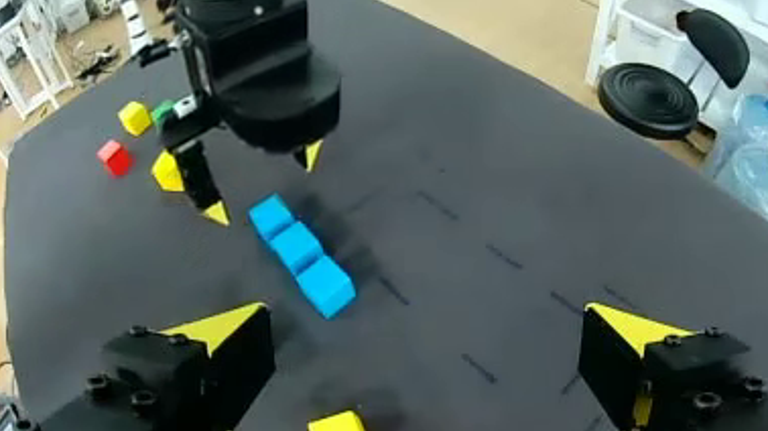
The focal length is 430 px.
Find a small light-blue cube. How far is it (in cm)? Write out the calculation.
Pixel: (322, 281)
Endpoints: (311, 267), (344, 306)
Size in pixels = sqrt((344 - 311)**2 + (306 - 267)**2) = 51 px
True size ~ 3.7 cm
Depth = focal length * true size / size in pixels = 430 * 3.7 / 51 = 31.2 cm
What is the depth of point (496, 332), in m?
0.29
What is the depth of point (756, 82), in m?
1.33
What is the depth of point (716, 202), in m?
0.37
